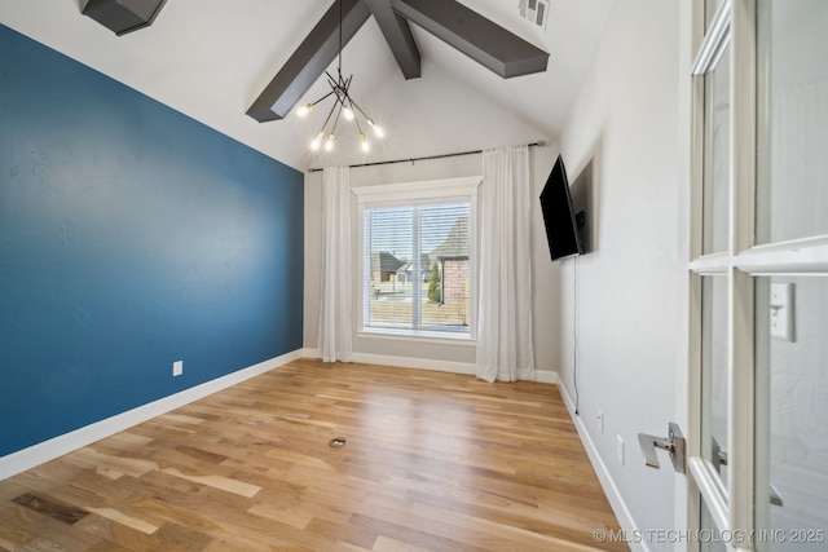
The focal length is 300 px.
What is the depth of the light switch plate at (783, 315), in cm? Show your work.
Endpoints: (782, 282), (782, 340)
Actual size ≈ 7.9 cm
Size in pixels = 340 - 282 = 58 px
Depth = focal length × actual size / size in pixels = 300 × 7.9 / 58 = 40.9 cm
